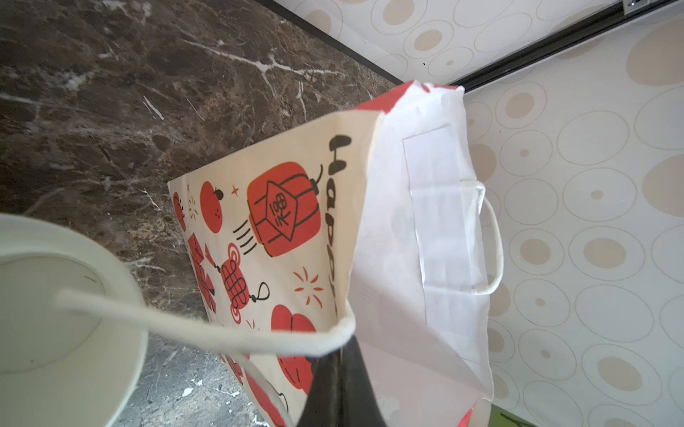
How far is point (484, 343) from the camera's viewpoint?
7.07 inches

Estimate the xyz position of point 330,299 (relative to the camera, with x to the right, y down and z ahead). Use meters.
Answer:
(-0.003, 0.031, 0.091)

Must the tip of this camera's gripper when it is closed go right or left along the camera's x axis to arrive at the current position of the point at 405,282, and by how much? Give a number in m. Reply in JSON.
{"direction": "right", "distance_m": 0.056}

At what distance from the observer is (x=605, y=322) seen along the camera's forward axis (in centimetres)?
49.1

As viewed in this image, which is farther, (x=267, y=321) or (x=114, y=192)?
(x=114, y=192)

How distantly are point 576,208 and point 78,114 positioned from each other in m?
0.821

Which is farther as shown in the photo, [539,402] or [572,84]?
[539,402]

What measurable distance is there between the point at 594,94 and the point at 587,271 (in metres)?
0.348

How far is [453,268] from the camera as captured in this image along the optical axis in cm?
18.5

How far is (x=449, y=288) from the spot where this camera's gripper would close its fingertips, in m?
0.128

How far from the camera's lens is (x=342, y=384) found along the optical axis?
2.79 inches

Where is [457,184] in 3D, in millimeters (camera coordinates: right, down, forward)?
(87, -20, 175)

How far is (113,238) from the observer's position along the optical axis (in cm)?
23.5

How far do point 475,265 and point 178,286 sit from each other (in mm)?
297

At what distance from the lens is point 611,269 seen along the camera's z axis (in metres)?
0.483

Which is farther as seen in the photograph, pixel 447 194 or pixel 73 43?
pixel 73 43

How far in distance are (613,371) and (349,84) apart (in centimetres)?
76.2

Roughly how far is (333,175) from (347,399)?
0.210 feet

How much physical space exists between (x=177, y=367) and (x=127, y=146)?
22.7cm

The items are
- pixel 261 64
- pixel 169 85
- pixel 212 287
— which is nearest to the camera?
pixel 212 287

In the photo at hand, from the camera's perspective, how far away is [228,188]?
0.142 metres

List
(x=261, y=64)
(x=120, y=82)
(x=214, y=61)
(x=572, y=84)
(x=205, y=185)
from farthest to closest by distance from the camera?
(x=572, y=84) > (x=261, y=64) > (x=214, y=61) > (x=120, y=82) > (x=205, y=185)

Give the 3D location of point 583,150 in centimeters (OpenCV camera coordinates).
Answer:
(52.3, -12.6, 51.1)

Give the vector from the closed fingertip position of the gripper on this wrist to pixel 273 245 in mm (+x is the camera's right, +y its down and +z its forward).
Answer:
(-32, -36, 20)

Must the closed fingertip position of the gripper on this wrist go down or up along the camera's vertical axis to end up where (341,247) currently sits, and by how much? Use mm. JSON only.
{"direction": "up", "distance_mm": 39}

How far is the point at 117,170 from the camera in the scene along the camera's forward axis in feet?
0.791

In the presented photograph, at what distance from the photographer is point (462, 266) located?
182 millimetres
